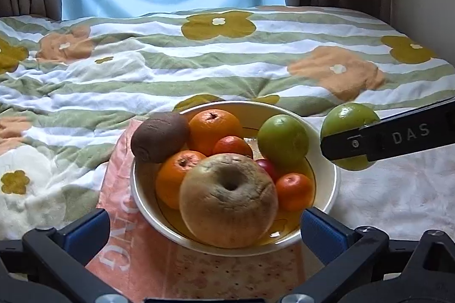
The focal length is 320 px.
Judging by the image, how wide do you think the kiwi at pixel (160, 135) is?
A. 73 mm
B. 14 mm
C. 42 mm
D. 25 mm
C.
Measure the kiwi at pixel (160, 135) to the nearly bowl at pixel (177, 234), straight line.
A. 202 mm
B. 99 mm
B.
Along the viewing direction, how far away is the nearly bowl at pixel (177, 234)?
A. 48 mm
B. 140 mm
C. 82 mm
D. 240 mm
D.
